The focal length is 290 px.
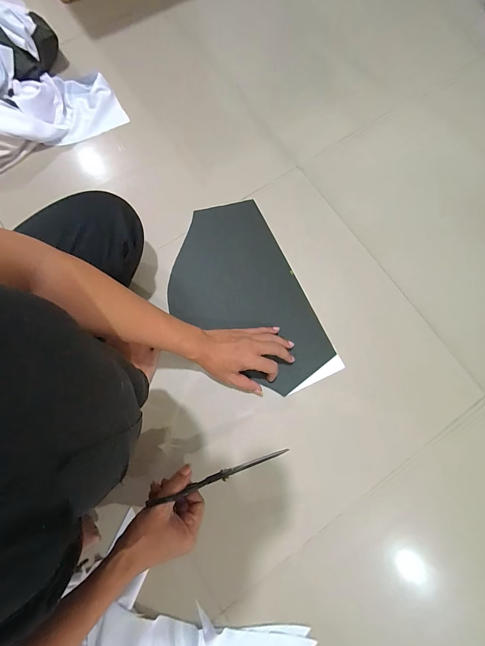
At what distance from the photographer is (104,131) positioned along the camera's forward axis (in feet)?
2.190

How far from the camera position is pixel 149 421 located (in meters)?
0.533

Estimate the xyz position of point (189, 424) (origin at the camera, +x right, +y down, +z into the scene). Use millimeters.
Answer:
(-98, 187, 537)

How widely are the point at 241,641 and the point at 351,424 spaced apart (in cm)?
39.0

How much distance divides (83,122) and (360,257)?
0.693 metres

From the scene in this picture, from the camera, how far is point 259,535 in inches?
19.53

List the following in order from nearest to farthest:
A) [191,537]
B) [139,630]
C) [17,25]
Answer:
[191,537] < [139,630] < [17,25]

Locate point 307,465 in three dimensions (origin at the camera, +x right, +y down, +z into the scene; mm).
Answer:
(112, 247, 508)

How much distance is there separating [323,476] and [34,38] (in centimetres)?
105.2

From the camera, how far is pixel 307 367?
55.5 centimetres

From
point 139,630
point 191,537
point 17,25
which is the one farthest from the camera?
point 17,25

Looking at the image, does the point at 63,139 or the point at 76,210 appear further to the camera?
the point at 63,139

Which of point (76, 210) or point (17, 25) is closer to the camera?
point (76, 210)

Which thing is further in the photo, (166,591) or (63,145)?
(63,145)

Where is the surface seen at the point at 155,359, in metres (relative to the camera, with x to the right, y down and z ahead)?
(-0.161, 0.067, 0.540)

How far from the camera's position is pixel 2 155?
61.7 centimetres

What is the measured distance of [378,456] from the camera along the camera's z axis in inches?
20.85

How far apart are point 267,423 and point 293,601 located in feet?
0.906

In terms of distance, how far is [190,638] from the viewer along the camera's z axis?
17.99 inches

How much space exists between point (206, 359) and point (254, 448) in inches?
7.42

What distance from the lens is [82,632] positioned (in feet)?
1.058

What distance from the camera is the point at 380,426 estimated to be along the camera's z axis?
22.21 inches

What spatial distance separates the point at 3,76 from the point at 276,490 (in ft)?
3.184
